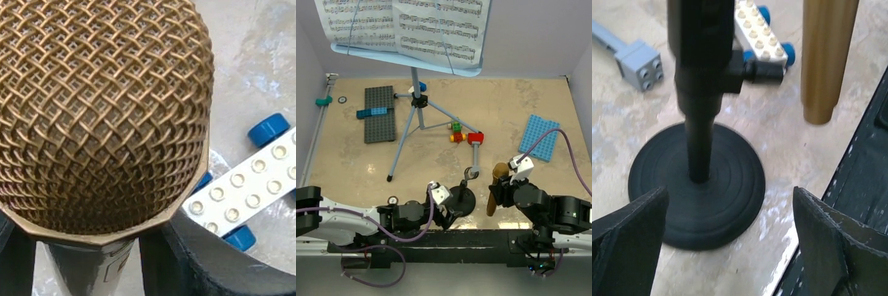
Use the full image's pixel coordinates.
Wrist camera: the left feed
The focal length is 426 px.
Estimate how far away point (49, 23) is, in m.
0.073
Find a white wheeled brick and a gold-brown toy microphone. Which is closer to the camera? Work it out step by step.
White wheeled brick: pixel (263, 184), depth: about 27.0 cm
Gold-brown toy microphone: pixel (90, 96), depth: about 7.0 cm
Comparison: 7.0 < 27.0
Closer: gold-brown toy microphone
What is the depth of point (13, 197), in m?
0.082
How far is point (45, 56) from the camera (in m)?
0.072
